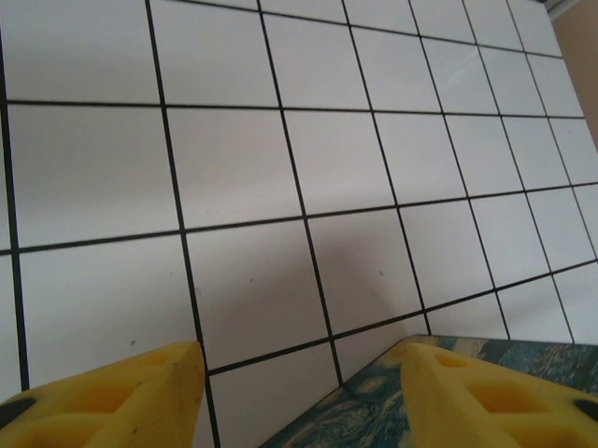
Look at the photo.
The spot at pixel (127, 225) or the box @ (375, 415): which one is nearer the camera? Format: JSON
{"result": "box @ (375, 415)"}
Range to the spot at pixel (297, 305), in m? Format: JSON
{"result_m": 0.289}
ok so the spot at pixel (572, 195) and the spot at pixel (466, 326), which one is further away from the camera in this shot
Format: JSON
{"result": "spot at pixel (572, 195)"}
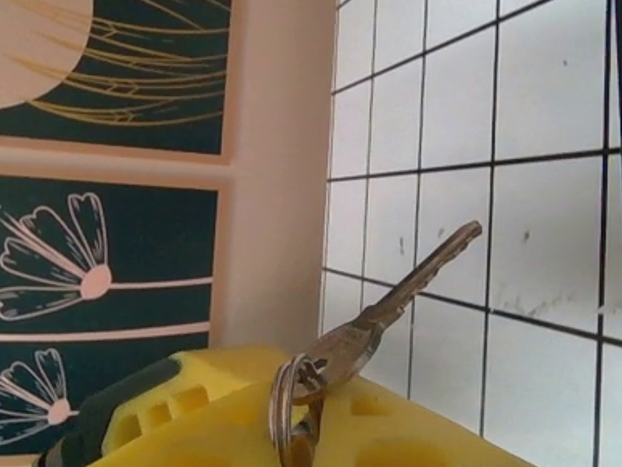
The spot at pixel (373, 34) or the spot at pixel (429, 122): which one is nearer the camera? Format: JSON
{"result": "spot at pixel (429, 122)"}
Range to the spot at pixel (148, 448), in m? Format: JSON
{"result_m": 0.073}
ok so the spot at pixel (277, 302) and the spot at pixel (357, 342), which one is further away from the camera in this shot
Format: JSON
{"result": "spot at pixel (277, 302)"}
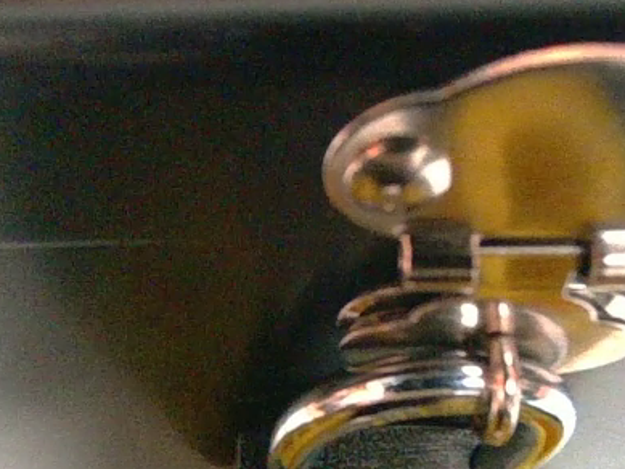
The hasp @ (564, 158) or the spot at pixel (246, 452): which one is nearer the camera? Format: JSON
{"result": "hasp @ (564, 158)"}
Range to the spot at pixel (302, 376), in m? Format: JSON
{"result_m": 0.066}
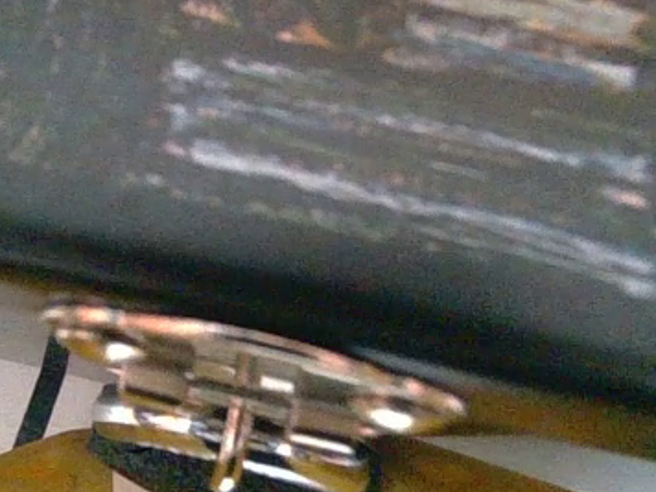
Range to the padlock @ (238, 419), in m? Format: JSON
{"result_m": 0.069}
